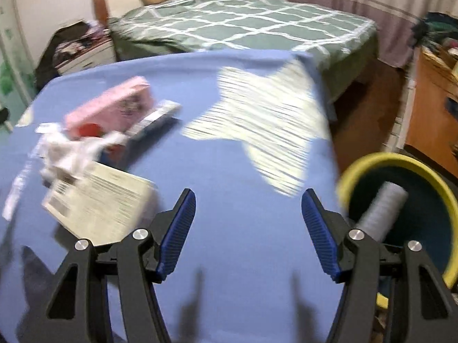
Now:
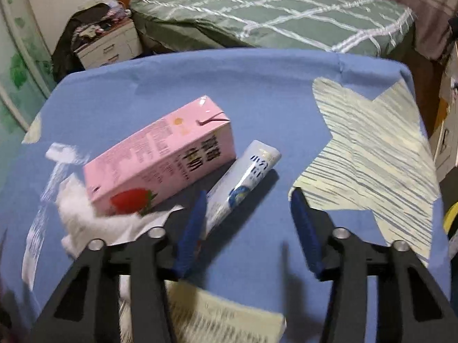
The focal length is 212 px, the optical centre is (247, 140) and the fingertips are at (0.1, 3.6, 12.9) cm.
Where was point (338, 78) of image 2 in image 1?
[239, 65]
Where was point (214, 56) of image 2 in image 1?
[155, 58]
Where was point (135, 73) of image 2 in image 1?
[103, 74]
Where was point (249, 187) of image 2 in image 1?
[155, 121]
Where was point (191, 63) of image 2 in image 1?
[142, 64]
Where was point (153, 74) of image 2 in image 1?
[115, 73]
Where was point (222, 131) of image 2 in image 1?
[145, 92]
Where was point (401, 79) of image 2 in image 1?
[294, 59]
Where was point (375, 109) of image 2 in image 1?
[266, 82]
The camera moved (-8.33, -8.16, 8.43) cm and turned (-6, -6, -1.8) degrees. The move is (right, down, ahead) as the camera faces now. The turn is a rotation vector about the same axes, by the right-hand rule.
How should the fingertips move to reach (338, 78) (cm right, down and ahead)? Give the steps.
Match in image 1: (239, 65)
Lens distortion: too large to triangulate
Estimated depth ≈ 23.3 cm
Right of the camera ≈ 11.1 cm
Down from the camera ≈ -7.6 cm
Offset = (right, down, depth) - fingertips = (11.1, -7.6, 23.3) - (0.1, 3.6, 12.9) = (11.0, -11.2, 10.4) cm
Would closing now pinch that exact spot? no
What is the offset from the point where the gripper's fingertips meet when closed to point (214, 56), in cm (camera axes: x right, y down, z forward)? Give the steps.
Match in image 1: (155, 58)
Lens distortion: too large to triangulate
Estimated depth ≈ 26.2 cm
Right of the camera ≈ -4.3 cm
Down from the camera ≈ -11.1 cm
Offset = (right, down, depth) - fingertips = (-4.3, -11.1, 26.2) - (0.1, 3.6, 12.9) = (-4.4, -14.7, 13.3) cm
Would closing now pinch that exact spot? no
